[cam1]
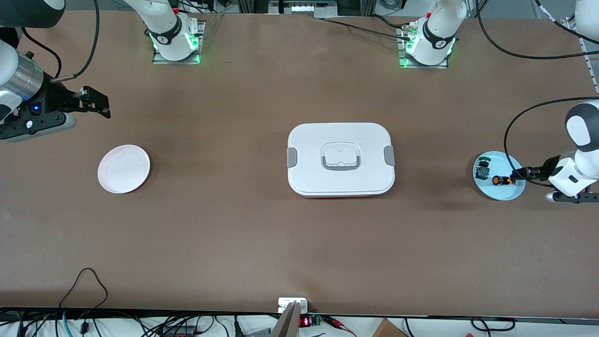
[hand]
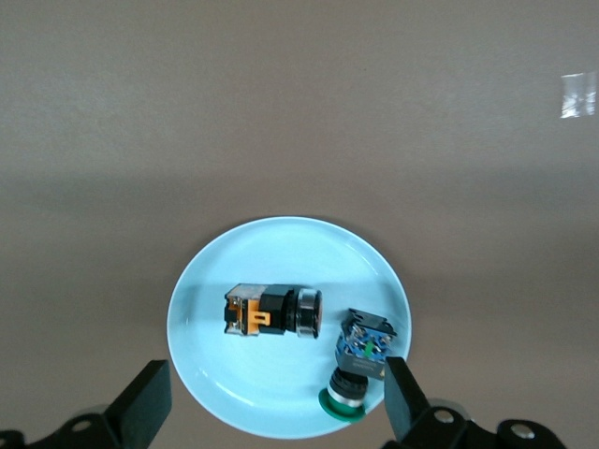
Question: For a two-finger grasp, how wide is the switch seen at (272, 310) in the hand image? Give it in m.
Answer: 0.036 meters

